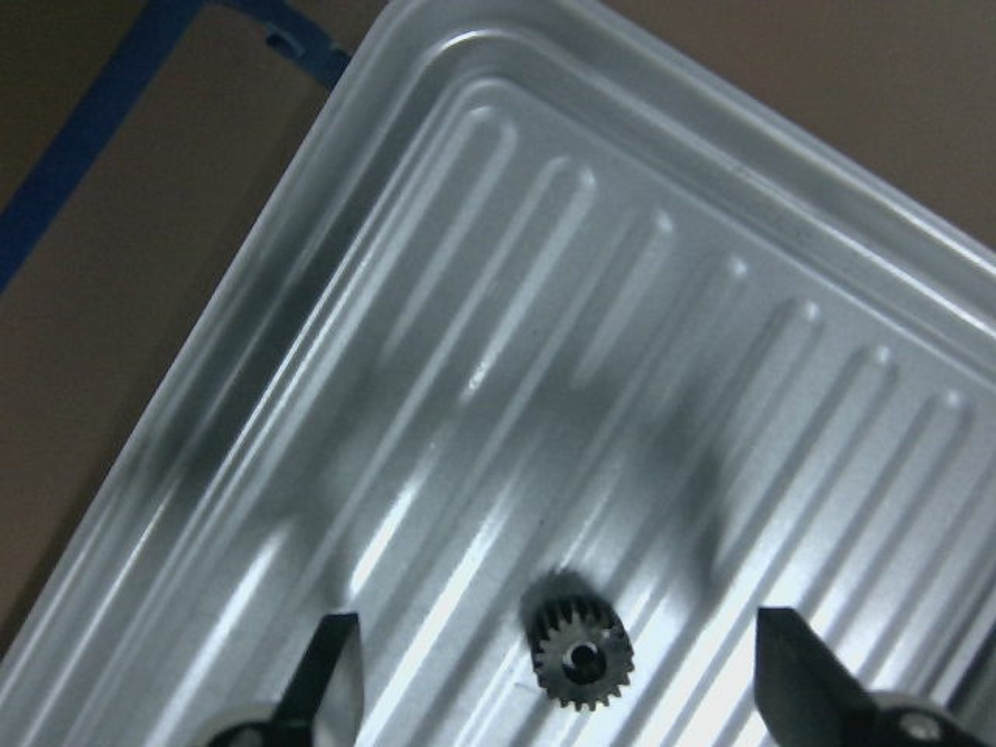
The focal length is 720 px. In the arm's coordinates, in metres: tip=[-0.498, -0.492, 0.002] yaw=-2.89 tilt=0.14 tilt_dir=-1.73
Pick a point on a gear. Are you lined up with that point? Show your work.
Gear: pixel (582, 652)
Going straight down, the gripper lands at: (554, 634)
Error right in the picture ~ 0.007 m
Error up in the picture ~ -0.006 m
Picture right, in the arm's axes = (cos(yaw), sin(yaw)) = (cos(-2.89), sin(-2.89)) = (-0.969, -0.249)
Picture up, in the arm's axes = (-sin(yaw), cos(yaw)) = (0.249, -0.969)
Move = error right * picture right + error up * picture up = 0.007 * (-0.969, -0.249) + (-0.006) * (0.249, -0.969) = (-0.008, 0.004) m
Target = tip + move = (-0.498, -0.492) + (-0.008, 0.004) = (-0.506, -0.488) m
Distance to move = sqrt((-0.008)**2 + 0.004**2) = 0.009 m
Lined up (within 0.02 m)? 0.009 < 0.02, so yes
